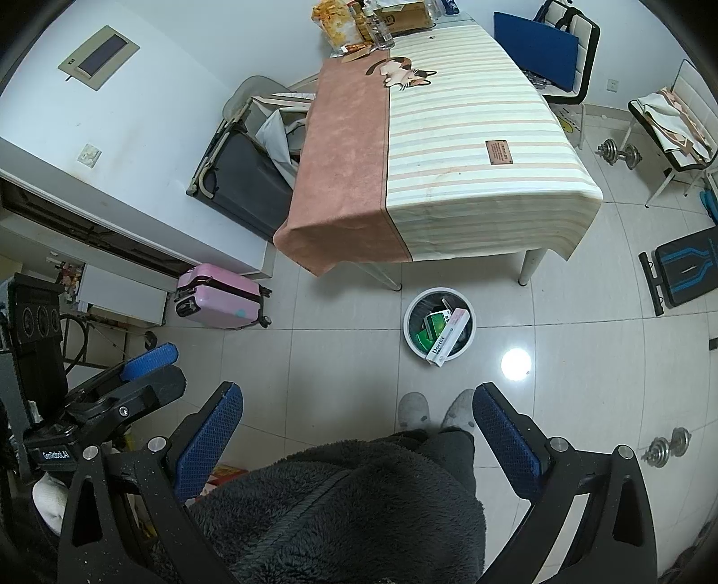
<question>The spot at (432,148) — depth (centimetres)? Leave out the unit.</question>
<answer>52.2</answer>
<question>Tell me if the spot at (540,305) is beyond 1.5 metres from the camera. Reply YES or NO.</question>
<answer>NO</answer>
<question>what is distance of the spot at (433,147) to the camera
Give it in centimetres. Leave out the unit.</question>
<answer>52.0</answer>
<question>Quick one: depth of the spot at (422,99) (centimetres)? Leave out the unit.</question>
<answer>57.3</answer>
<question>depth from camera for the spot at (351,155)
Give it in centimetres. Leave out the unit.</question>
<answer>61.5</answer>
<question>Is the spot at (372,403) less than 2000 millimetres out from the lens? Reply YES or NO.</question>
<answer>YES</answer>
